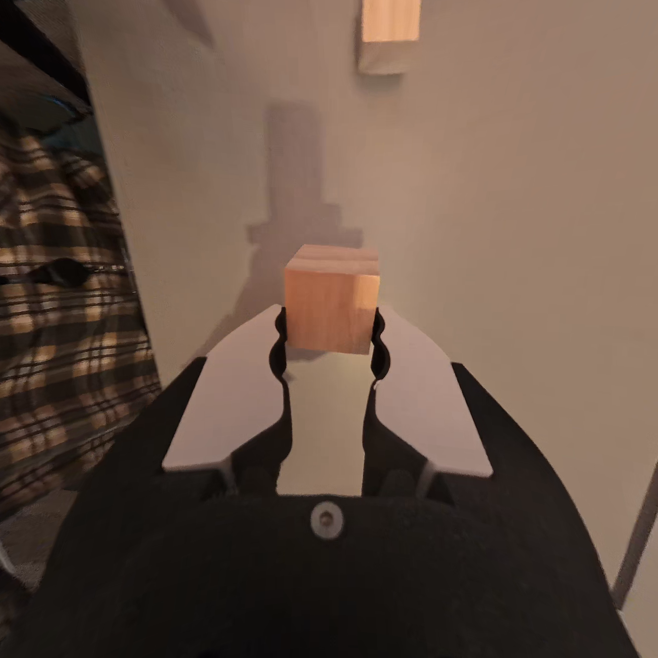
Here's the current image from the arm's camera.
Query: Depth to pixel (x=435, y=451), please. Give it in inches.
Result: about 2.6 inches
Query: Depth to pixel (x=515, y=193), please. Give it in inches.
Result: about 9.9 inches
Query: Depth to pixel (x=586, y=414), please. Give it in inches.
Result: about 12.4 inches
